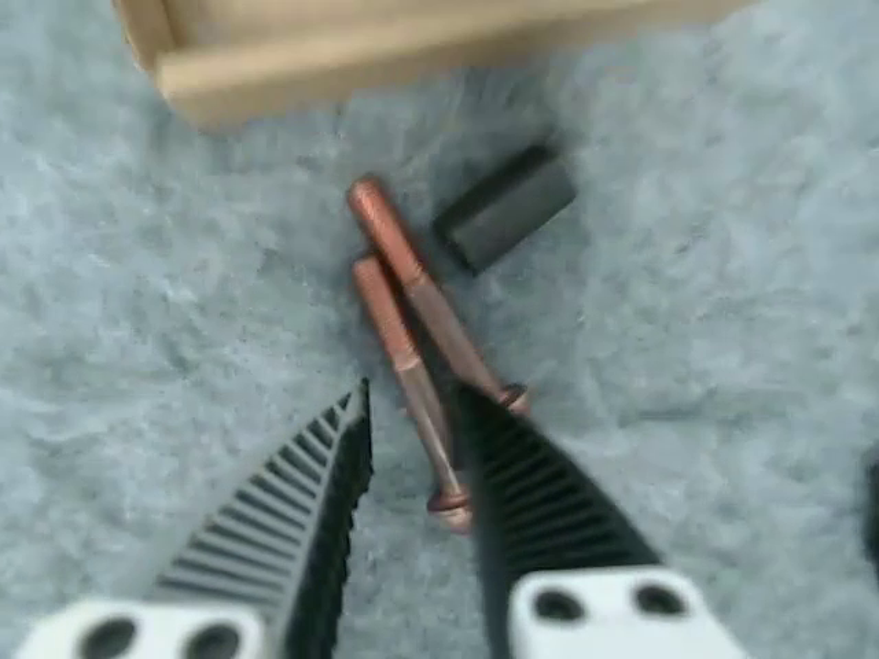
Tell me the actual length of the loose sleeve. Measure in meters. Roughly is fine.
Maybe 0.03 m.
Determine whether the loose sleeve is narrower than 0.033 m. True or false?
true
